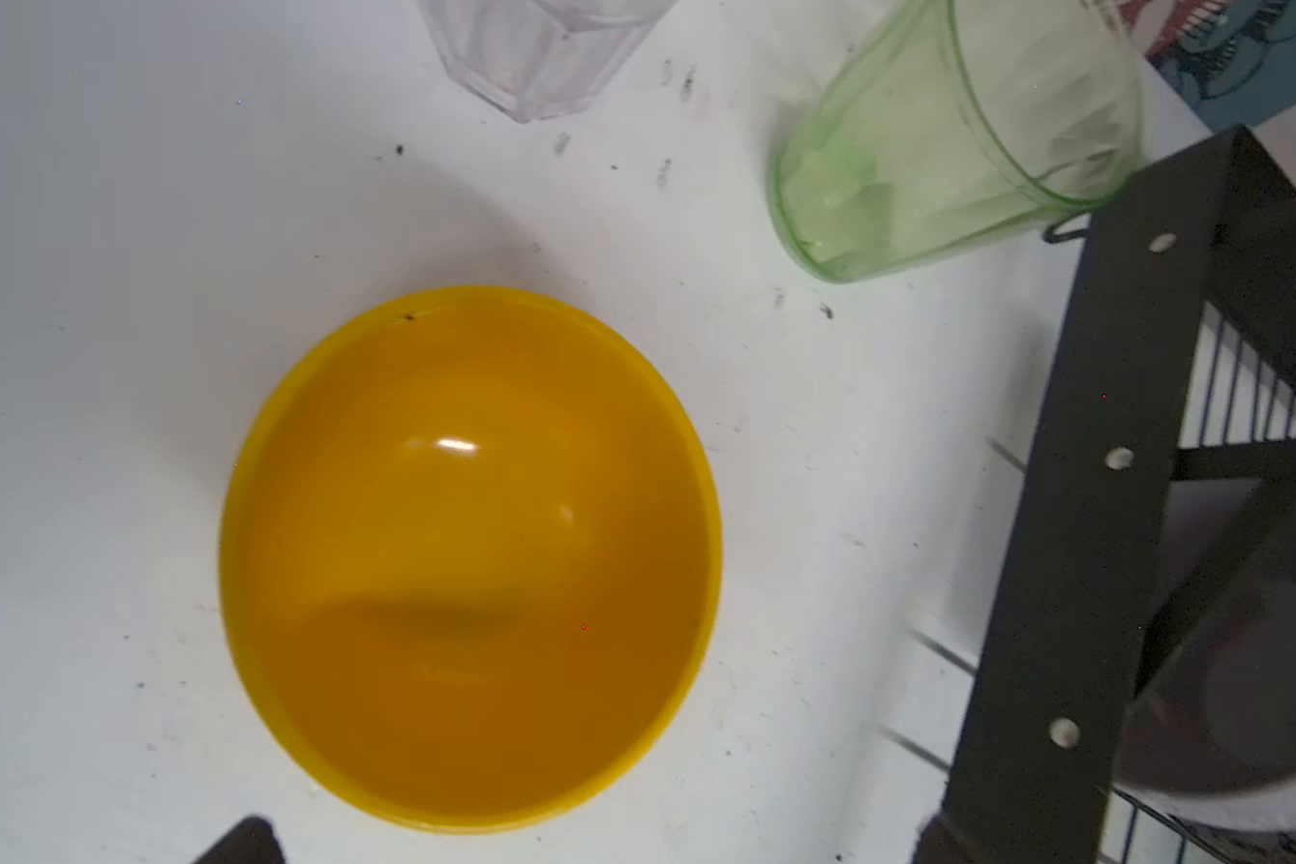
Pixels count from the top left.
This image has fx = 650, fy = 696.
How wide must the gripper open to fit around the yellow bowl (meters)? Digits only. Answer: 0.111
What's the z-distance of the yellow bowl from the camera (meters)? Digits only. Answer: 0.194
